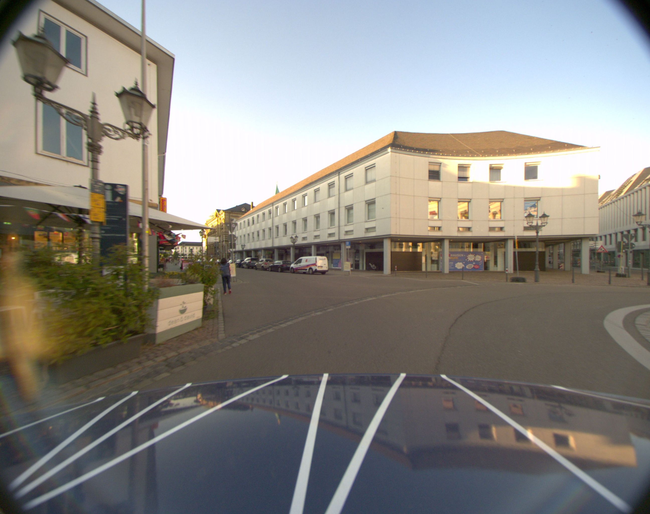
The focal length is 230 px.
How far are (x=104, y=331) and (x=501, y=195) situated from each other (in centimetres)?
2886

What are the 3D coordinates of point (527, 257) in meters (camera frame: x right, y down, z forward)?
(21.93, -0.27, 24.87)

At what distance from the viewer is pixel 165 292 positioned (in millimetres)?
4125

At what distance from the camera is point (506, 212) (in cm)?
2242

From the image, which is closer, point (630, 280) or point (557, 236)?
point (630, 280)

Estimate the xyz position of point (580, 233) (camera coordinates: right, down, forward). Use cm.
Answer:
(2360, -242, 2117)

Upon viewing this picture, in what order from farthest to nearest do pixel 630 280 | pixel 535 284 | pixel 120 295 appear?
1. pixel 630 280
2. pixel 535 284
3. pixel 120 295

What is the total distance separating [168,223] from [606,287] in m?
21.4

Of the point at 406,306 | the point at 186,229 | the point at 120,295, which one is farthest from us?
the point at 406,306

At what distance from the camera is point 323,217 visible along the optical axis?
28370mm

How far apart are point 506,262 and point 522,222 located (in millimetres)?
4094

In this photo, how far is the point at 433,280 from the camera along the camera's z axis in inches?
679

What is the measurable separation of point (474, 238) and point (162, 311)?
25.8m

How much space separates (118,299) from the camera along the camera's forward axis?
338cm

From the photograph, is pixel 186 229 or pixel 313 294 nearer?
pixel 186 229

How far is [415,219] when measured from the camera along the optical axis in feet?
71.0

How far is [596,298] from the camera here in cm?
904

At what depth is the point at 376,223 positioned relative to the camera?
72.7ft

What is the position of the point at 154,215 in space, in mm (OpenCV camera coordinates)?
(-4872, -1245, 6463)

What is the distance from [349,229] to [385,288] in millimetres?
13785

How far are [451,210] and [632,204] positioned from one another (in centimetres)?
4408

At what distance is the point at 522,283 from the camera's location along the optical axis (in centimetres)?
1435

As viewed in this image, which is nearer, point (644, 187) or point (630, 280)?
point (630, 280)
